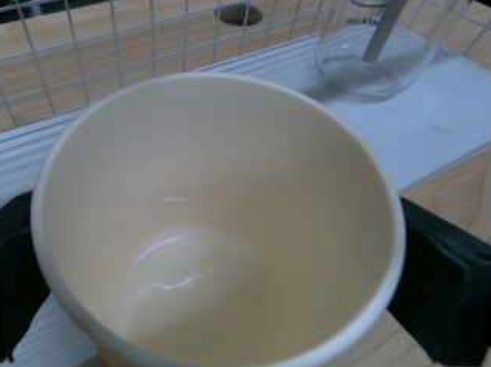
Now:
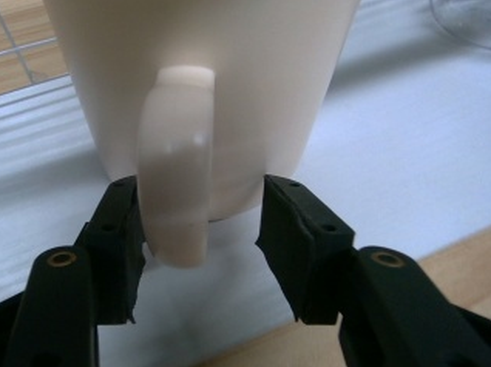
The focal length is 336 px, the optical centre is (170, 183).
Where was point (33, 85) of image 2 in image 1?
[16, 128]
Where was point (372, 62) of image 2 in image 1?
hidden
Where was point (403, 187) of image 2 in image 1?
hidden
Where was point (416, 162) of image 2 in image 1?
hidden
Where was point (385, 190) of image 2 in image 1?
hidden
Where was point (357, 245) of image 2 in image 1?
hidden
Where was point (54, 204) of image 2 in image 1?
hidden
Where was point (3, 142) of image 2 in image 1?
out of view
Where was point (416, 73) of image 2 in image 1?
hidden
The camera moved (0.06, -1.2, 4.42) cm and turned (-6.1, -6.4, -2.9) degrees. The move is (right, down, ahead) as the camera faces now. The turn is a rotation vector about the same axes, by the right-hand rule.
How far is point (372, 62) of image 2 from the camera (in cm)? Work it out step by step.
Match in image 1: hidden, so can't triangulate
Depth by eye ≈ 16.9 cm
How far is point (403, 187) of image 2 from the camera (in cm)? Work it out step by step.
Match in image 1: hidden, so can't triangulate
Depth by eye ≈ 13.3 cm
